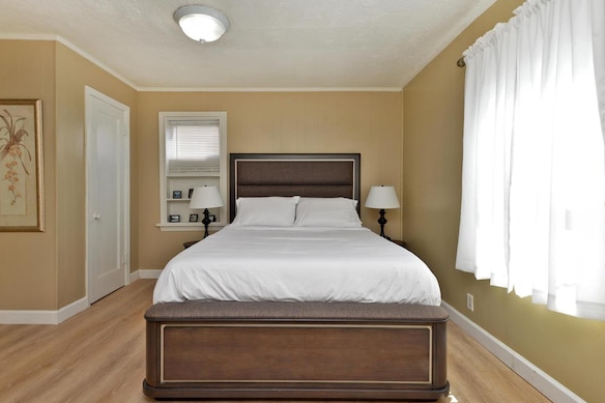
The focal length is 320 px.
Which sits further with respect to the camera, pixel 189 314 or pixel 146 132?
pixel 146 132

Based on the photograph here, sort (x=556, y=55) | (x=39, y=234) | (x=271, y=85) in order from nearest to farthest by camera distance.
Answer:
(x=556, y=55) → (x=39, y=234) → (x=271, y=85)

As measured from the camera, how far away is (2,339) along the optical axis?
8.35ft

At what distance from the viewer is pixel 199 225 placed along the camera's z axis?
433 cm

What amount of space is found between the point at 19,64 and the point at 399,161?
4.23 meters

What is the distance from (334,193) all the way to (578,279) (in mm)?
2916

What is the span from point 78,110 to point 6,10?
2.98 feet

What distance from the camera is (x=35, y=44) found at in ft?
9.20

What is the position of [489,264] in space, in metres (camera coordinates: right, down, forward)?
(1.25, 0.42, 2.21)

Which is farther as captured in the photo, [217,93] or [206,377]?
[217,93]

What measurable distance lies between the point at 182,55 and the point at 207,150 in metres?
1.37

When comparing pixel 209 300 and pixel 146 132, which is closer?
pixel 209 300

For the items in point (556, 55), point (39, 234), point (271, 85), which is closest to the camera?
point (556, 55)

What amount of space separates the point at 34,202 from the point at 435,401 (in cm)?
351

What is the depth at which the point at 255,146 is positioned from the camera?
4326 mm

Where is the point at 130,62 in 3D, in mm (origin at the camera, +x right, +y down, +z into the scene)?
(-1876, -1508, 3419)

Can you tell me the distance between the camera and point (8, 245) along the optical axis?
2858 millimetres

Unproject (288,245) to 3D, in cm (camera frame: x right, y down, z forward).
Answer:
(-11, 34, 253)

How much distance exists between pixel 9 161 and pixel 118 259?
154 cm

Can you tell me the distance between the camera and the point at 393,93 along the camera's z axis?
4362mm

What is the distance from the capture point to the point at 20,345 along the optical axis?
2.44 metres

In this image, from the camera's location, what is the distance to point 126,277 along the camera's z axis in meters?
4.02

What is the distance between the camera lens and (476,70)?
240 centimetres
